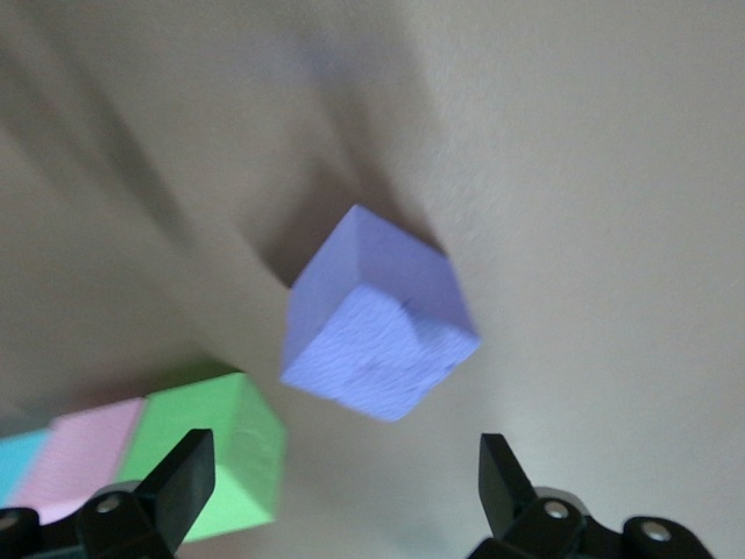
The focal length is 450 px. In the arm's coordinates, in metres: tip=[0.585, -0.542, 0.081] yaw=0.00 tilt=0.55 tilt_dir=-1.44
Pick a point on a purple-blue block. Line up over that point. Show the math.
Purple-blue block: at (381, 326)
Going straight down, the gripper lands at: (345, 394)
Offset right in the image ≈ 0.016 m
Offset up in the image ≈ 0.036 m
Image right, in the arm's axes = (cos(yaw), sin(yaw)) = (cos(0.00), sin(0.00)) = (1.000, 0.000)
Image up, in the arm's axes = (-sin(yaw), cos(yaw)) = (0.000, 1.000)
Move = offset right × image right + offset up × image up = 0.016 × (1.000, 0.000) + 0.036 × (0.000, 1.000) = (0.016, 0.036) m
New position = tip + move = (0.585, -0.542) + (0.016, 0.036) = (0.601, -0.506) m
Length of the move = √(0.016² + 0.036²) = 0.039 m
Lined up before moving (within 0.02 m)? 0.039 ≥ 0.02, so no
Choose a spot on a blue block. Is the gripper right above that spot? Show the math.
Blue block: at (19, 448)
Going straight down, the gripper lands at: (345, 394)
Offset right in the image ≈ -0.198 m
Offset up in the image ≈ -0.086 m
Image right, in the arm's axes = (cos(yaw), sin(yaw)) = (cos(0.00), sin(0.00)) = (1.000, 0.000)
Image up, in the arm's axes = (-sin(yaw), cos(yaw)) = (0.000, 1.000)
Move = offset right × image right + offset up × image up = -0.198 × (1.000, 0.000) + (-0.086) × (0.000, 1.000) = (-0.198, -0.086) m
New position = tip + move = (0.585, -0.542) + (-0.198, -0.086) = (0.387, -0.628) m
Length of the move = √((-0.198)² + (-0.086)²) = 0.216 m
Lined up (within 0.02 m)? 0.216 ≥ 0.02, so no
